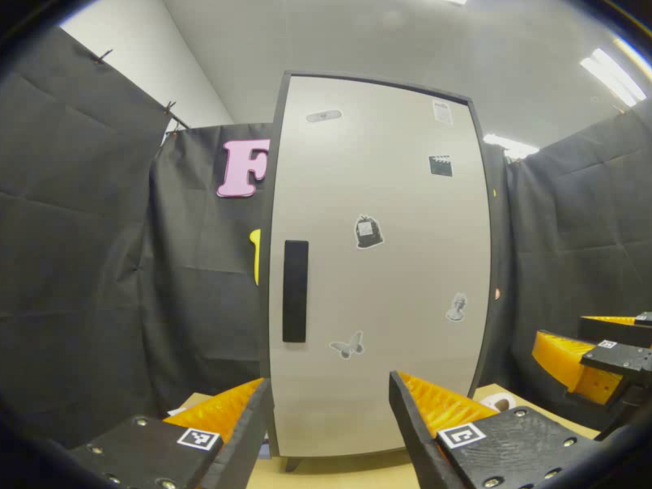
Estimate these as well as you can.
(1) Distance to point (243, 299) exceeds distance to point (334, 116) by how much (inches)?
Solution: ~22.1 inches
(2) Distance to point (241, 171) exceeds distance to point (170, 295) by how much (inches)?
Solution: ~6.6 inches
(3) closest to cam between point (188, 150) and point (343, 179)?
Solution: Point (343, 179)
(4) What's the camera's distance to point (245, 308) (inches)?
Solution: ~38.1 inches
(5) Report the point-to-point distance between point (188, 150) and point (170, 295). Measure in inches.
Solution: ~31.3 inches
